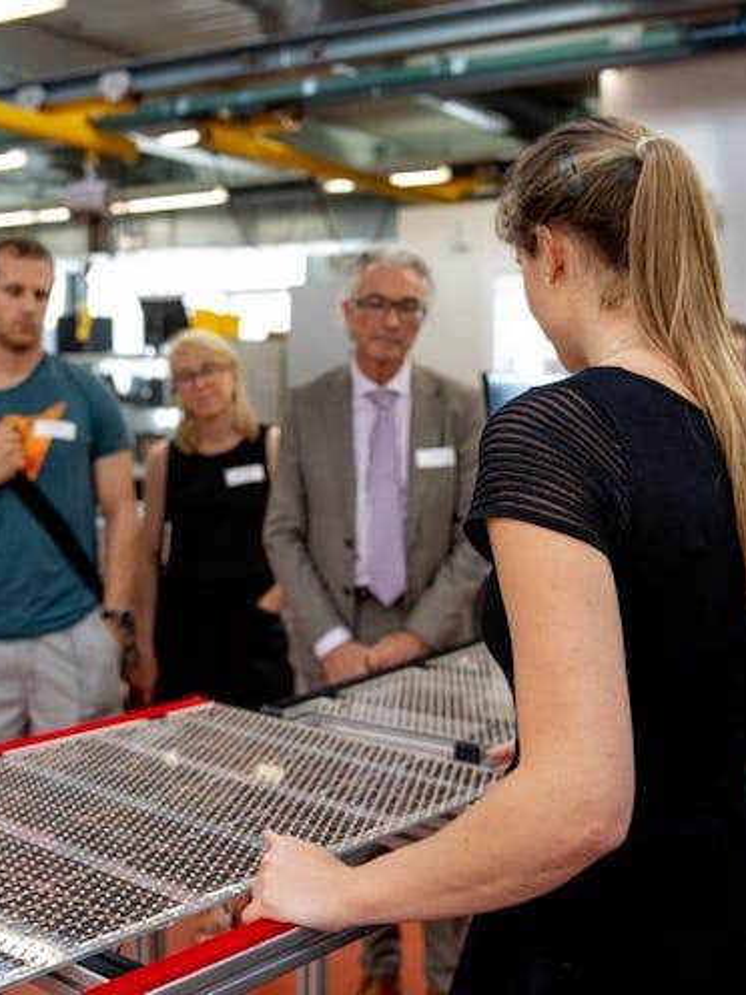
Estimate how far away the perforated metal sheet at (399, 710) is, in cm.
180.0
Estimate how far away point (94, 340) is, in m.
6.734
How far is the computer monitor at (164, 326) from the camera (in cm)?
642.2
